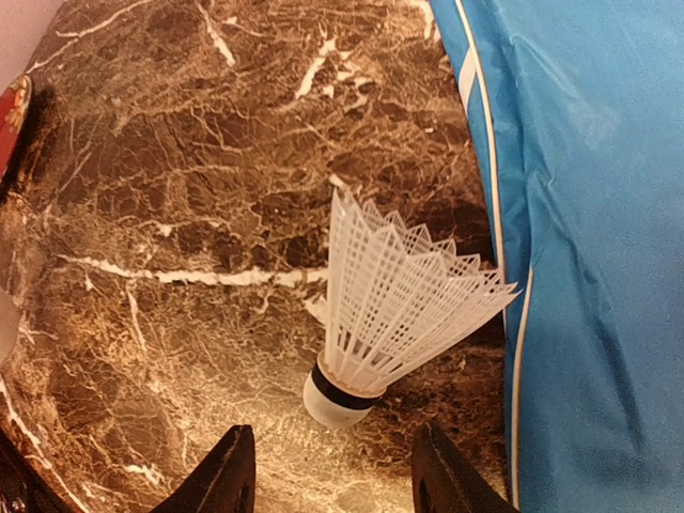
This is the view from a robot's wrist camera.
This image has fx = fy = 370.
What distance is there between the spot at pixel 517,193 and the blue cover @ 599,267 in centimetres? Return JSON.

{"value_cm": 4.1}

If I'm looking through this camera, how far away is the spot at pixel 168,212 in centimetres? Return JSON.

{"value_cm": 18.1}

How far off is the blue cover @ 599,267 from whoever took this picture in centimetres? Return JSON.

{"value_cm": 10.5}

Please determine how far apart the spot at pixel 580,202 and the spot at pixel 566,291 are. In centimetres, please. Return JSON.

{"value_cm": 3.3}

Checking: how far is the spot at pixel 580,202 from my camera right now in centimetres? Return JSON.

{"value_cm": 11.0}

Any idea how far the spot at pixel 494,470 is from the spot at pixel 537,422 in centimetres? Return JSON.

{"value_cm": 3.1}

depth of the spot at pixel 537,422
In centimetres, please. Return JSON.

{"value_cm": 10.4}

